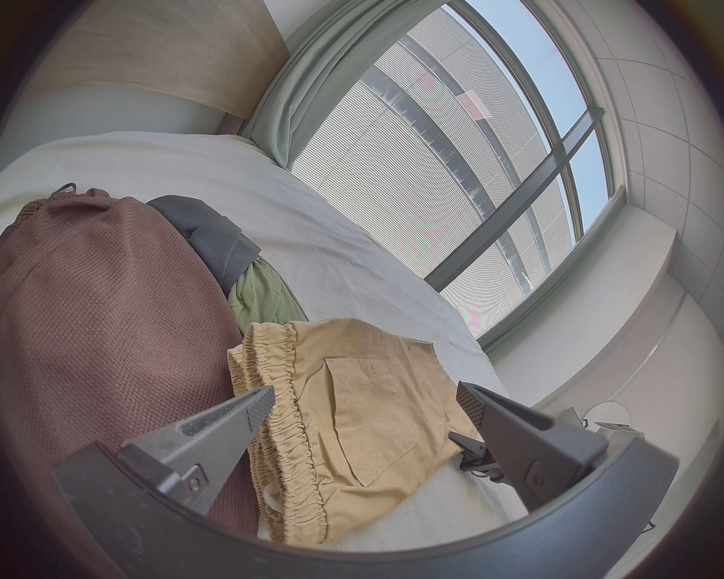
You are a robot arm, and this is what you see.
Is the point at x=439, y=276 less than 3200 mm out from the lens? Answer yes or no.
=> yes
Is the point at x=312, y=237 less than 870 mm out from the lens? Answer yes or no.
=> yes
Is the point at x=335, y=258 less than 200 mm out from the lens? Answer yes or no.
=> no
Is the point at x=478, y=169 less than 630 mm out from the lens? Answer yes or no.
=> no
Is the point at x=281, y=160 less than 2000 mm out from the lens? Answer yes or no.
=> yes
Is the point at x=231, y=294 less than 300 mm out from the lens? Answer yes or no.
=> yes
